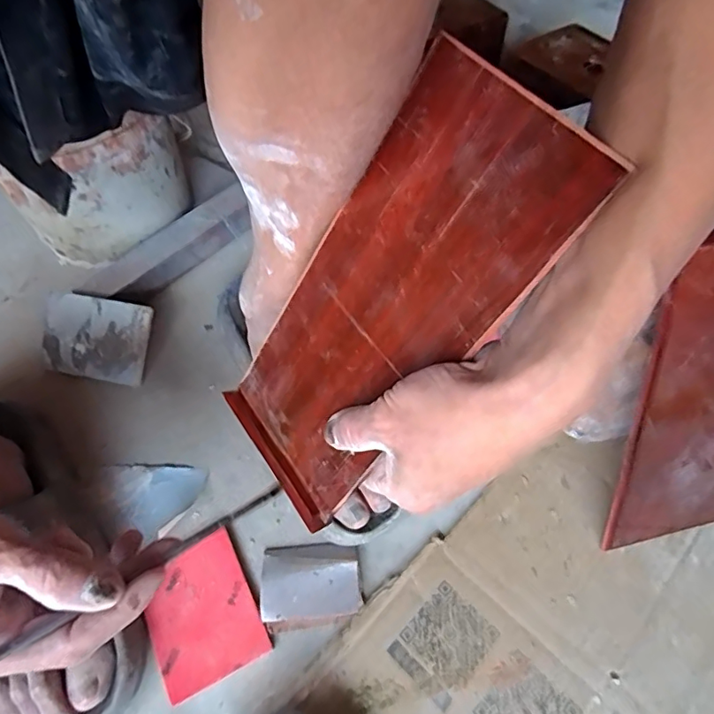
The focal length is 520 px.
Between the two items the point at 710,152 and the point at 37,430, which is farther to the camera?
the point at 37,430

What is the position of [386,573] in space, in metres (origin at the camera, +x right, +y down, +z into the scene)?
(0.023, 0.165, 0.399)

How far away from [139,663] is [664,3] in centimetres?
45.0

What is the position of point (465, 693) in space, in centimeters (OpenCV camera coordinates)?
(7.3, 22.6, 35.0)

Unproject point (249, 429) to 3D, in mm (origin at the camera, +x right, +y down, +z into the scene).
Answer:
(-74, 50, 357)

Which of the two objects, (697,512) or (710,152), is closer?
(710,152)

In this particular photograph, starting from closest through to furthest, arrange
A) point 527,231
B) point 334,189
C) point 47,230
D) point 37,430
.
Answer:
point 527,231
point 334,189
point 37,430
point 47,230

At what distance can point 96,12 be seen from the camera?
0.219 m

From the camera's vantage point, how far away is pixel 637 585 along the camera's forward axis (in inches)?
15.03

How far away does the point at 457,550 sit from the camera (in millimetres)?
401

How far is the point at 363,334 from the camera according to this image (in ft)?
0.959

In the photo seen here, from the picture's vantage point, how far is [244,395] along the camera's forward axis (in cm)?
36.7

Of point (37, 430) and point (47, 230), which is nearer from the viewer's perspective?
point (37, 430)

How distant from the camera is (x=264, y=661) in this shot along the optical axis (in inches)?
14.56

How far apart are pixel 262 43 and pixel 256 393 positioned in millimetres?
221

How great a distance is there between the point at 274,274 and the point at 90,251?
10.85 inches

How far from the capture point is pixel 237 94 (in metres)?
0.227

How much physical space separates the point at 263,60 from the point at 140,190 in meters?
0.348

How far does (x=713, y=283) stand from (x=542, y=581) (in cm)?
23.9

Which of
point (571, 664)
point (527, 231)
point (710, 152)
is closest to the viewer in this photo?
point (710, 152)

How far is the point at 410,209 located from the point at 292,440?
16.4 centimetres

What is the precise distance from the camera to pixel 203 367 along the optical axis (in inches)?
19.69

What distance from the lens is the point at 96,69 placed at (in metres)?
0.279
